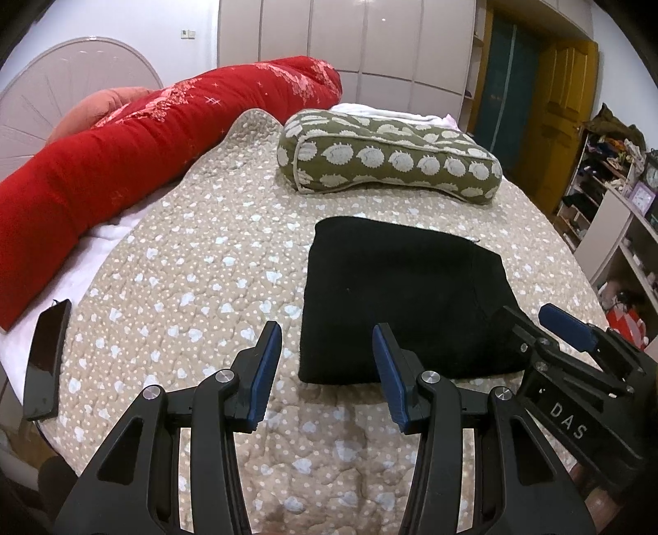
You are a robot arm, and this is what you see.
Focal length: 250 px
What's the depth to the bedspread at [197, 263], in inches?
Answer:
~10.3 inches
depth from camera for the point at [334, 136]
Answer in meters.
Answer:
~0.334 meters
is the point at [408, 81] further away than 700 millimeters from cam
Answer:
Yes
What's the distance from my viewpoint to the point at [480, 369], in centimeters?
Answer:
~17.5 centimeters
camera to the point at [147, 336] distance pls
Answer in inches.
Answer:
~7.6 inches
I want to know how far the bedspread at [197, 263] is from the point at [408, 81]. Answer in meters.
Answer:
~2.071 meters
